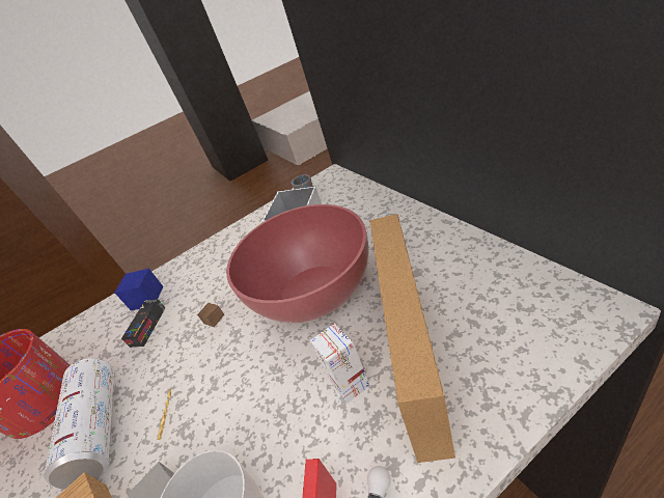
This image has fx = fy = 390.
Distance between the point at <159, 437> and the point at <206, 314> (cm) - 15.4 centimeters
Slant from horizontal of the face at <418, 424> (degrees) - 90 degrees
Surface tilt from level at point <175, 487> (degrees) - 89 degrees
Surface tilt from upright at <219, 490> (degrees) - 90 degrees
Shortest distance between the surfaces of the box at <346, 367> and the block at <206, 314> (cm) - 19.7 centimeters
